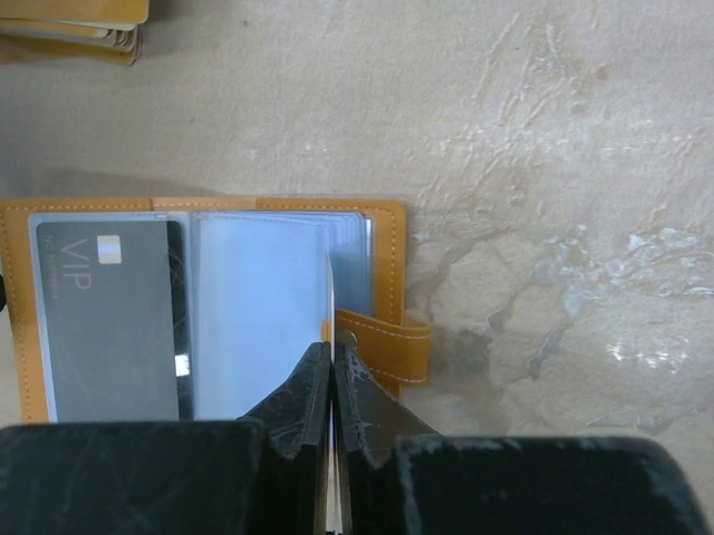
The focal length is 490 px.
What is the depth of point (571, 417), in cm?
17.1
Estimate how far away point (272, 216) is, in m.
0.18
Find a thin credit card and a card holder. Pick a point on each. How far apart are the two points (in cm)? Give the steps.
Thin credit card: pixel (106, 255), depth ≈ 18.1 cm
Card holder: pixel (392, 334), depth ≈ 16.6 cm
Gap across the image ≈ 10.9 cm
Depth gap = 18.1 - 16.6 = 1.5 cm
Straight-line distance = √(gap across the image² + depth gap²) = √(10.9² + 1.5²) = 11.0 cm
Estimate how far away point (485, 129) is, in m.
0.16
